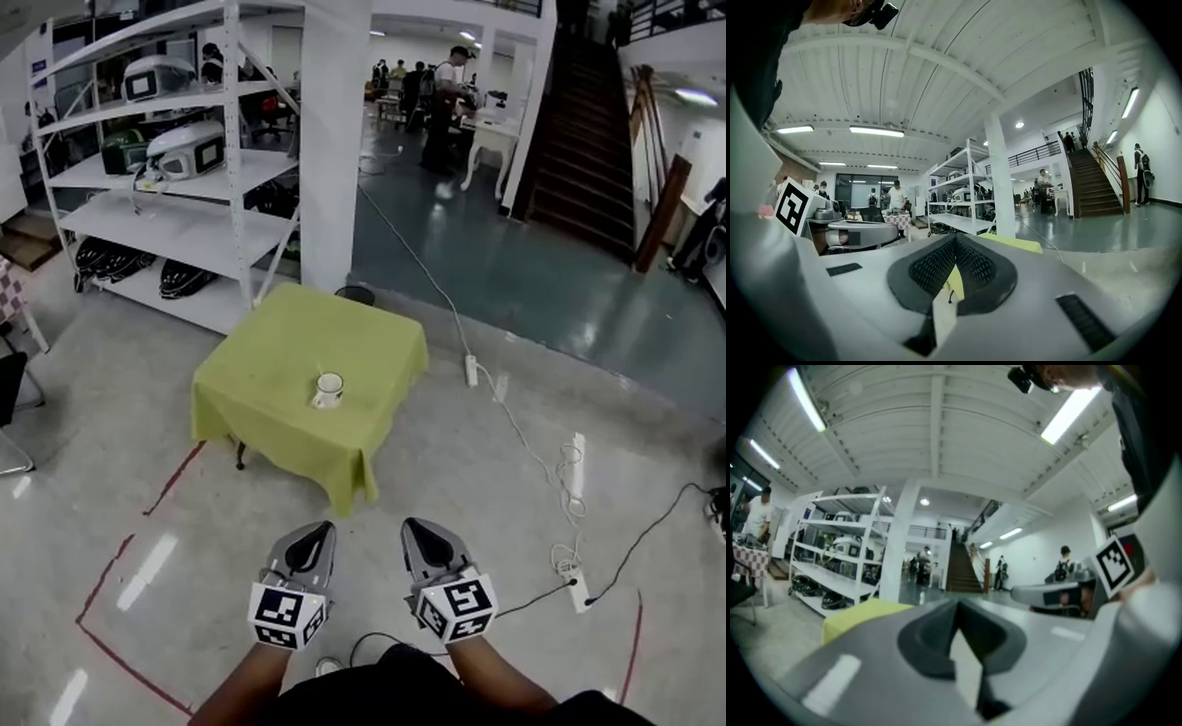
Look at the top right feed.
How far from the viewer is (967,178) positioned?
1898mm

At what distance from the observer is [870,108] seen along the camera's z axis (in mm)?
1528

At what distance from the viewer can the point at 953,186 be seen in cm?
274.0

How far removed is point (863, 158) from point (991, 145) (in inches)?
182.93

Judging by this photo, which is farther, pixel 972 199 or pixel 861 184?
pixel 861 184

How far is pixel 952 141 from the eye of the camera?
3054 millimetres

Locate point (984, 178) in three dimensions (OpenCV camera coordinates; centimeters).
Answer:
(49.4, -5.1, 185.6)

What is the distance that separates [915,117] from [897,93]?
69.4 centimetres

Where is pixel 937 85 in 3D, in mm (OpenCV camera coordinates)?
(-304, -1561, 1374)

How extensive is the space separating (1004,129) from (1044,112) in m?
2.63

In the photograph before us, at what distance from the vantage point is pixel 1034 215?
3121 mm

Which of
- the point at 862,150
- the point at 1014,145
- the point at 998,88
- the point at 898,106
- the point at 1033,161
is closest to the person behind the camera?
the point at 998,88

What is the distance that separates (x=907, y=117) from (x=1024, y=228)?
3.67 m

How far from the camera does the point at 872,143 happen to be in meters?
2.78

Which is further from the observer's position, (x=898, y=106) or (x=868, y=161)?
(x=868, y=161)

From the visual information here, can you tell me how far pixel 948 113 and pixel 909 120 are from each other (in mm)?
893

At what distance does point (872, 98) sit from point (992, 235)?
9.304 feet

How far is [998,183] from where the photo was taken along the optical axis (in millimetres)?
1626

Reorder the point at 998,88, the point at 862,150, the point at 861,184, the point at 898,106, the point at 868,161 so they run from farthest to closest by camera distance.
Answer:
the point at 861,184 > the point at 868,161 > the point at 862,150 > the point at 898,106 > the point at 998,88

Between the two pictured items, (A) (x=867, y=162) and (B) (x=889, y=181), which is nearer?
(A) (x=867, y=162)

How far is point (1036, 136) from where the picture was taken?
566.0 cm

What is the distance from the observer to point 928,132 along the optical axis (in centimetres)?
270.9

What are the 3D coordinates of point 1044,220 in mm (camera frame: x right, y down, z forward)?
(2403, 1081, 2339)
